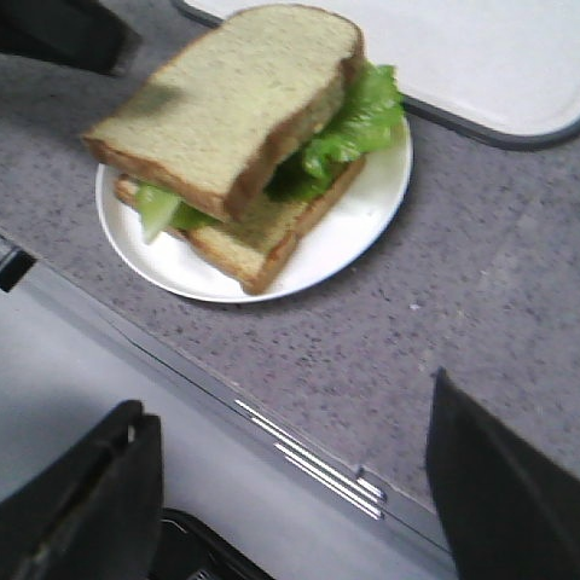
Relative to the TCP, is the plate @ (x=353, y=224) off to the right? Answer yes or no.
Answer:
Yes
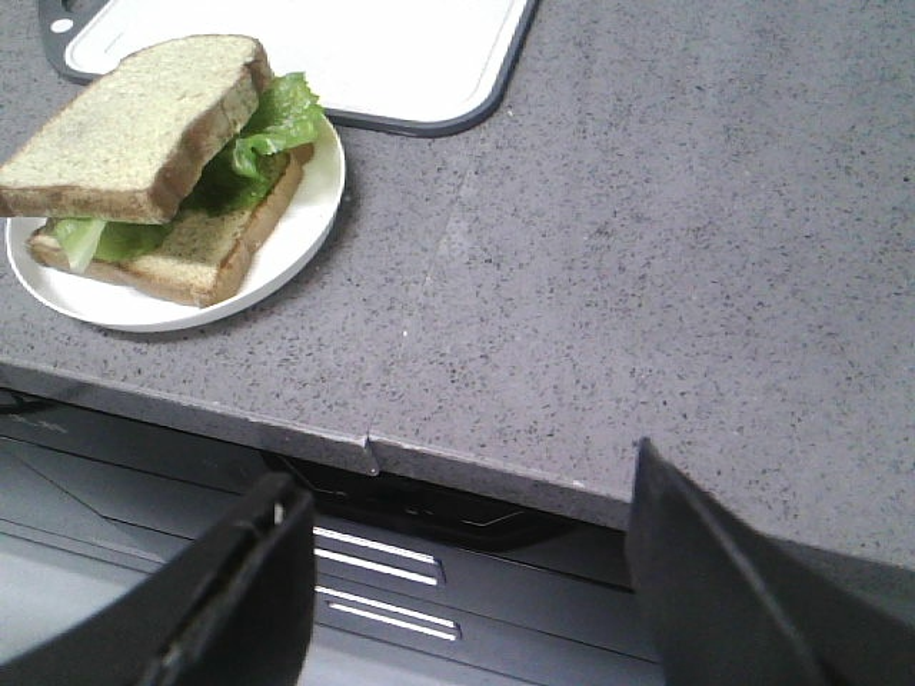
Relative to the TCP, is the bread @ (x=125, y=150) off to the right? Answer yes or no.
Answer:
No
